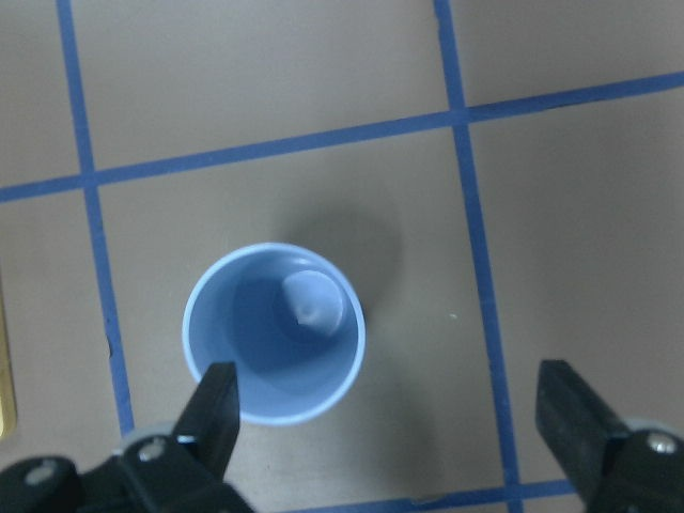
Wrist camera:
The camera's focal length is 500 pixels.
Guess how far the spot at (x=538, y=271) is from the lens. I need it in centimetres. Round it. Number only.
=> 31
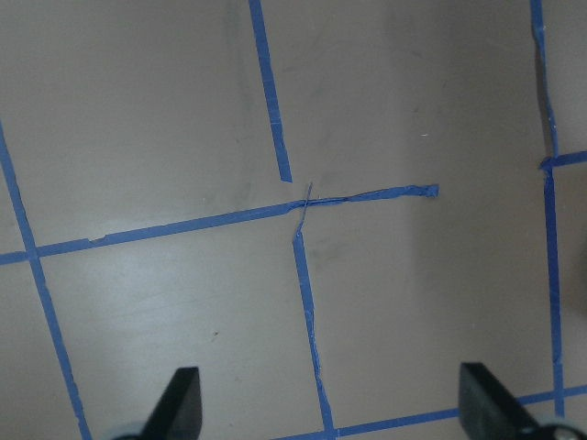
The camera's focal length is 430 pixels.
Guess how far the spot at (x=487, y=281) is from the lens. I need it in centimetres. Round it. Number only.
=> 40
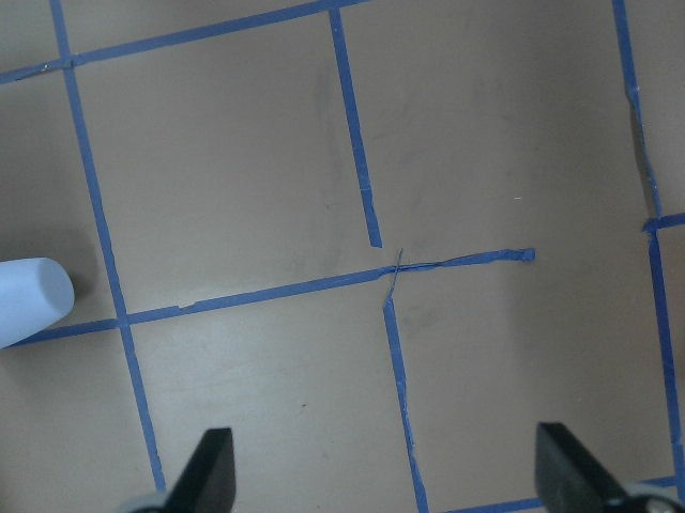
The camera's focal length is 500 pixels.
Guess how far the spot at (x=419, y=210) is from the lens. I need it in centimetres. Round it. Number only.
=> 44
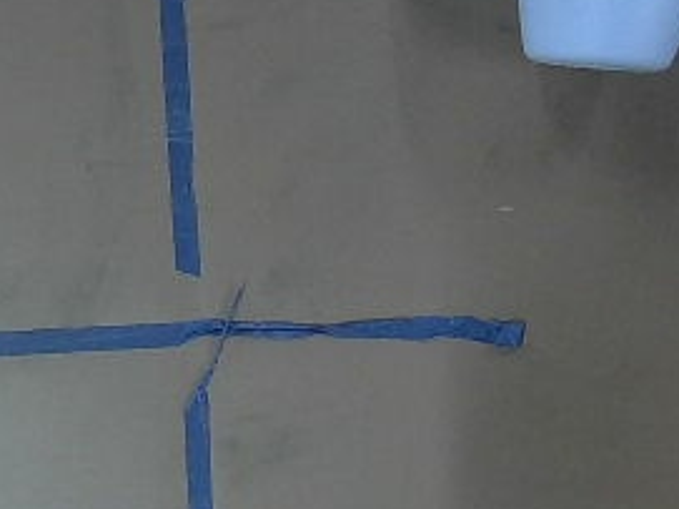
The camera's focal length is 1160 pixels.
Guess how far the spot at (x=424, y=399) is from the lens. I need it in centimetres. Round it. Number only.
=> 47
